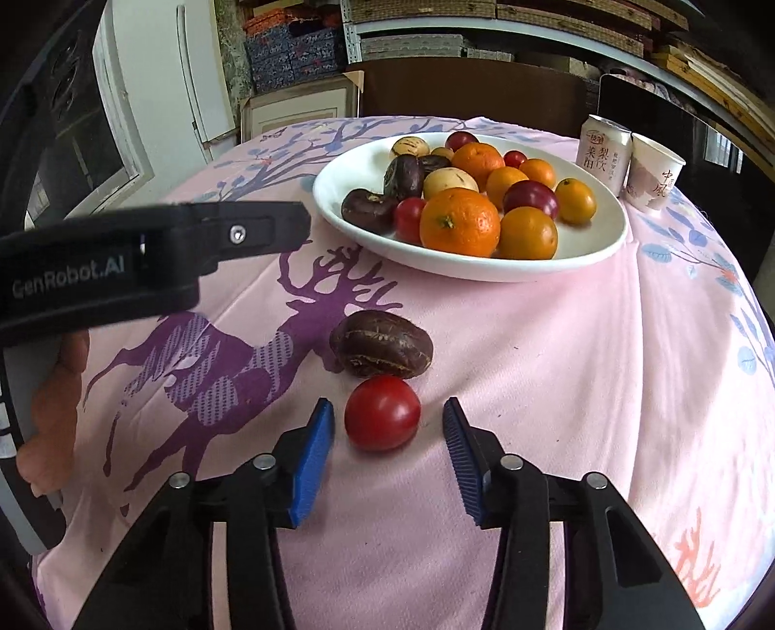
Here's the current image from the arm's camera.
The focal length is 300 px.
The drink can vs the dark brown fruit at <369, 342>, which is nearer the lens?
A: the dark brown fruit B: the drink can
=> A
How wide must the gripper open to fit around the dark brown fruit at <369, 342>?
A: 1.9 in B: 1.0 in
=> B
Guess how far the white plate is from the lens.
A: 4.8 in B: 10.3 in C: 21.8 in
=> B
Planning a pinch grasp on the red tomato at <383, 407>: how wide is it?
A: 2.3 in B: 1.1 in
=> B
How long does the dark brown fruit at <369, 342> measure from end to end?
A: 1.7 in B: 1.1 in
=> A
